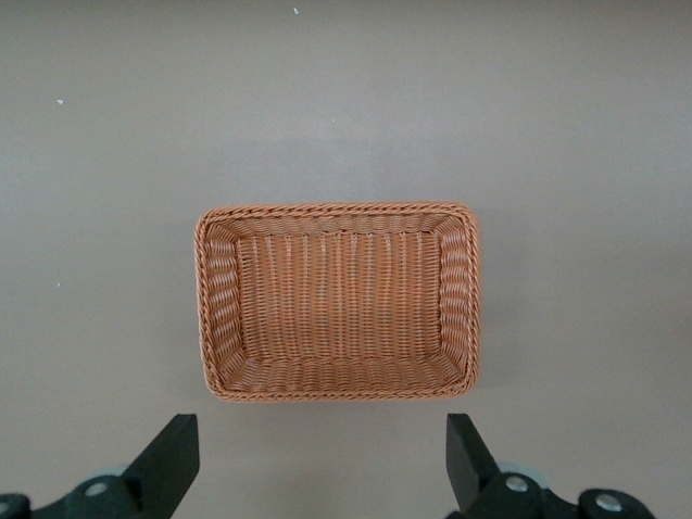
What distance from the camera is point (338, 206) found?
50.3 cm

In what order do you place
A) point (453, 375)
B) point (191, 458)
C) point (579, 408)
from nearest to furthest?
point (191, 458)
point (453, 375)
point (579, 408)

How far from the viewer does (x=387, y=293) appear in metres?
0.57

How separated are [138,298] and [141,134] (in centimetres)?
22.1

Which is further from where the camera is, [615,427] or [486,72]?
[615,427]

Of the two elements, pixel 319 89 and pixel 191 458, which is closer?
pixel 191 458

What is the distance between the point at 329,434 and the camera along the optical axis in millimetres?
594

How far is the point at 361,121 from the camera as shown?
55.5 centimetres

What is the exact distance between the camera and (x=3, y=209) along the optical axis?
0.57 metres

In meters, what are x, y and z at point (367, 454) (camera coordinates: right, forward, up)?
(0.031, 0.596, -0.279)

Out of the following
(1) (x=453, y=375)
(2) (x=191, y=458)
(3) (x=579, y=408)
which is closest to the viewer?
(2) (x=191, y=458)

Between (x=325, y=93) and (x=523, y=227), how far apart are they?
318 mm

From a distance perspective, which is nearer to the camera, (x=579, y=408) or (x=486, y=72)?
(x=486, y=72)

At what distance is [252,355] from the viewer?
579mm

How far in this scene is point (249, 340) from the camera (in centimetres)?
57.8

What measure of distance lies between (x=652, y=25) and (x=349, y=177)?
0.44m

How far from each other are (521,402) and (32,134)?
0.76 m

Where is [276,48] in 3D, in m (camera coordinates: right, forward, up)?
(-0.090, 0.548, 0.275)

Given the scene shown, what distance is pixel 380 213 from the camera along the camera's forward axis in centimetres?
50.4

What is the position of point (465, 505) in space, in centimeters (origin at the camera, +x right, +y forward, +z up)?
(3.4, 11.8, -7.0)

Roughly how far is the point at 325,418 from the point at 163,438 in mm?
493

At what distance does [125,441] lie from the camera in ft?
1.97

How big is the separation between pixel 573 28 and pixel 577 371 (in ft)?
1.51
